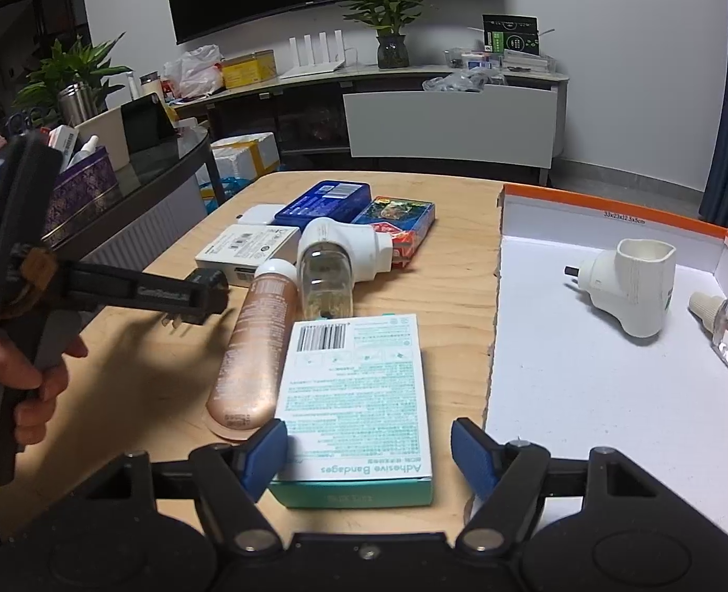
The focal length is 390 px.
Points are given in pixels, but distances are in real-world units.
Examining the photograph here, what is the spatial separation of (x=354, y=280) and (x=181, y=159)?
39.6 centimetres

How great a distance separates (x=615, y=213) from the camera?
0.280m

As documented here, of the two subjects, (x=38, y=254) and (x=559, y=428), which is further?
(x=559, y=428)

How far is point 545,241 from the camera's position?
0.316 metres

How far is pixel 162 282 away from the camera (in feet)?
0.607

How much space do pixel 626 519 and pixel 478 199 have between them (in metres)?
0.388

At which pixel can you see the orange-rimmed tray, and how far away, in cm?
[603,212], 28.5 cm

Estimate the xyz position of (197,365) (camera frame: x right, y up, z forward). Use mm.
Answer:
(-115, -46, 250)

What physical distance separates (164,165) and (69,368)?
34.4 centimetres

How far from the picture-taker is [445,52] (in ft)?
3.885

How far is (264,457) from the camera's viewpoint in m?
0.110

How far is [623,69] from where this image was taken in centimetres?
105.1

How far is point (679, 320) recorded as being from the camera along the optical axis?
224mm

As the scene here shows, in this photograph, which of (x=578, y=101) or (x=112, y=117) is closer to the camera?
(x=112, y=117)

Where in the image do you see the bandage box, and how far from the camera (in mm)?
(354,401), 175 mm

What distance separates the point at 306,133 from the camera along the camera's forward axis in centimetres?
133.3

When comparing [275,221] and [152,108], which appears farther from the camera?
[152,108]

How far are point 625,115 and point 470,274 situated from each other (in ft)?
4.822

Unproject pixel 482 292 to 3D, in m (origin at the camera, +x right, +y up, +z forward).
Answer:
(0.086, 0.004, 0.276)
